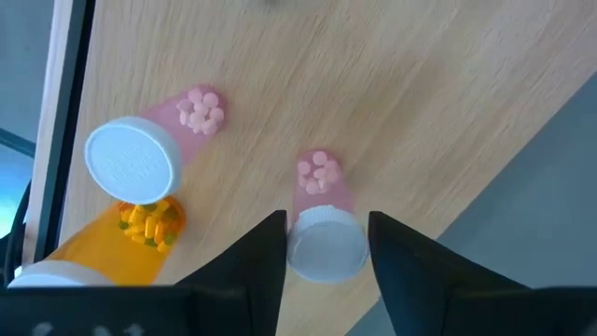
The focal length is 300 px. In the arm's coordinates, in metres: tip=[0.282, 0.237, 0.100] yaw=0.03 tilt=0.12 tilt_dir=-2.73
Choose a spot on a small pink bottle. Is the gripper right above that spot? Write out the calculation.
Small pink bottle: pixel (328, 252)
Where the gripper would land: (329, 223)
Offset right in the image ~ 0.000 m
Offset up in the image ~ -0.001 m
Image right, in the arm's axes = (cos(yaw), sin(yaw)) = (cos(0.03), sin(0.03)) = (1.000, 0.030)
Image up, in the arm's axes = (-sin(yaw), cos(yaw)) = (-0.030, 1.000)
Move = offset right * image right + offset up * image up = 0.000 * (1.000, 0.030) + (-0.001) * (-0.030, 1.000) = (0.000, -0.001) m
Goal = tip + move = (0.282, 0.237) + (0.000, -0.001) = (0.282, 0.236) m
Length of the move = sqrt(0.000**2 + (-0.001)**2) = 0.001 m
Lined up (within 0.02 m)? 0.001 < 0.02, so yes
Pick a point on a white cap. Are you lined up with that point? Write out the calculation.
White cap: pixel (133, 160)
Where the gripper would land: (329, 223)
Offset right in the image ~ -0.055 m
Offset up in the image ~ 0.030 m
Image right, in the arm's axes = (cos(yaw), sin(yaw)) = (cos(0.03), sin(0.03)) = (1.000, 0.030)
Image up, in the arm's axes = (-sin(yaw), cos(yaw)) = (-0.030, 1.000)
Move = offset right * image right + offset up * image up = -0.055 * (1.000, 0.030) + 0.030 * (-0.030, 1.000) = (-0.056, 0.028) m
Goal = tip + move = (0.282, 0.237) + (-0.056, 0.028) = (0.226, 0.265) m
Length of the move = sqrt((-0.056)**2 + 0.028**2) = 0.063 m
Lined up (within 0.02 m)? 0.063 >= 0.02, so no
